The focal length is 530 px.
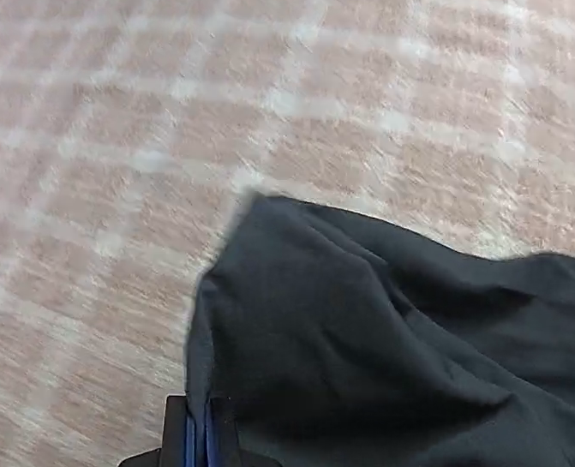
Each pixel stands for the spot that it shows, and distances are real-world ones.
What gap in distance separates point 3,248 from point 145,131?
82 millimetres

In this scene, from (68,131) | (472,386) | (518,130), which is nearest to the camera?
(472,386)

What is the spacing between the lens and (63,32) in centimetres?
25.7

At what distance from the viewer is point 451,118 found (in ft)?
0.633

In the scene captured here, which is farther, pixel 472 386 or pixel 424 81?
pixel 424 81

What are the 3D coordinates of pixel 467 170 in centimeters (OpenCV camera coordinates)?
(6.6, -2.3, 18.4)

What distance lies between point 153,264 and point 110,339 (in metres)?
0.032

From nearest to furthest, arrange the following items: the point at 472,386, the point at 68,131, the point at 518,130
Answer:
the point at 472,386 → the point at 518,130 → the point at 68,131

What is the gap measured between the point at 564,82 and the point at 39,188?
0.762ft

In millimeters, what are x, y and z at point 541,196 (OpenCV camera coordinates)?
(93, -14, 176)

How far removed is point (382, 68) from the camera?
0.207m

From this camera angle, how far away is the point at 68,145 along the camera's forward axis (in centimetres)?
22.3

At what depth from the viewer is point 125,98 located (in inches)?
8.91

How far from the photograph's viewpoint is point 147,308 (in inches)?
7.31

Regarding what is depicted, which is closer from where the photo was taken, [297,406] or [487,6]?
[297,406]

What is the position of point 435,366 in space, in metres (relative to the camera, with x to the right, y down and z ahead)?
(0.043, 0.036, 0.142)

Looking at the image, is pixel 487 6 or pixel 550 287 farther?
pixel 487 6

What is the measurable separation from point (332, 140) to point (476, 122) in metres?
0.057

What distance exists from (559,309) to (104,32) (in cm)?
24.1

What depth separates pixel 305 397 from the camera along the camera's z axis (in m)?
0.147

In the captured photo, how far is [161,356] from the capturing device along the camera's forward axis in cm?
17.8

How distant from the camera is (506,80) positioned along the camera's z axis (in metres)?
0.195

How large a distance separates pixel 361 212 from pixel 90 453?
12.9 centimetres
